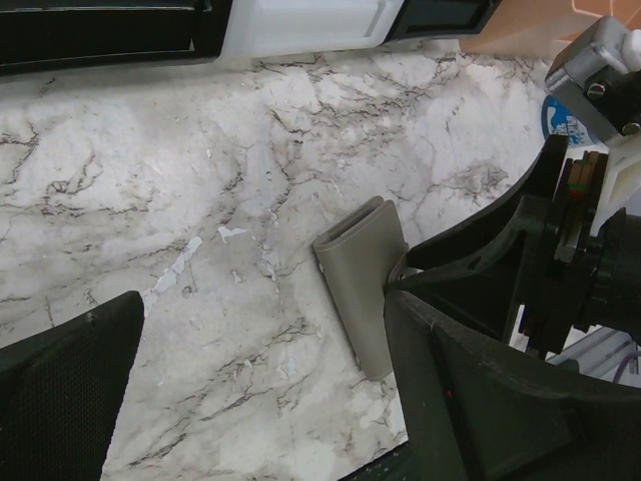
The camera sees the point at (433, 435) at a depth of 0.11 m.
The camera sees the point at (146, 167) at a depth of 0.21 m.
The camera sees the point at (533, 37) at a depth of 0.39 m.
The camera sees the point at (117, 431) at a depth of 0.20 m.
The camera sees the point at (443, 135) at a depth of 0.38 m.
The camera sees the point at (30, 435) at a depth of 0.08 m.
